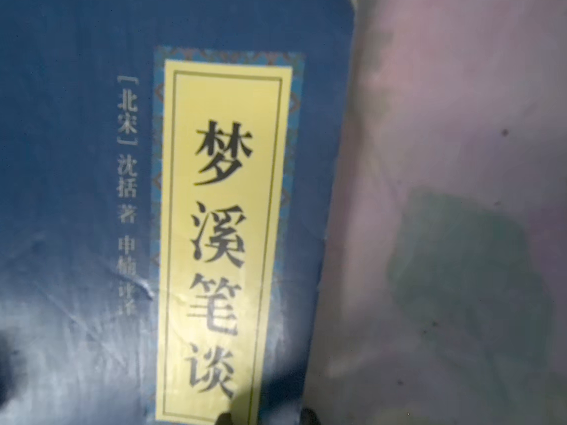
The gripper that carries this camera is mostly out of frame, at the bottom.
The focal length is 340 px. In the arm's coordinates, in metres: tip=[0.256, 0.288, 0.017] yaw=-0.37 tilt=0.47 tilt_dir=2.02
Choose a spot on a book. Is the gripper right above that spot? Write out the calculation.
Book: pixel (55, 150)
Where the gripper would land: (255, 417)
Offset right in the image ≈ -0.046 m
Offset up in the image ≈ 0.068 m
Image right, in the arm's axes = (cos(yaw), sin(yaw)) = (cos(-0.37), sin(-0.37)) = (0.932, -0.362)
Image up, in the arm's axes = (-sin(yaw), cos(yaw)) = (0.362, 0.932)
Move = offset right · image right + offset up · image up = -0.046 · (0.932, -0.362) + 0.068 · (0.362, 0.932) = (-0.018, 0.080) m
Target = tip + move = (0.256, 0.288) + (-0.018, 0.080) = (0.238, 0.368) m
Length of the move = √((-0.018)² + 0.080²) = 0.082 m
Lined up (within 0.02 m)? 0.082 ≥ 0.02, so no
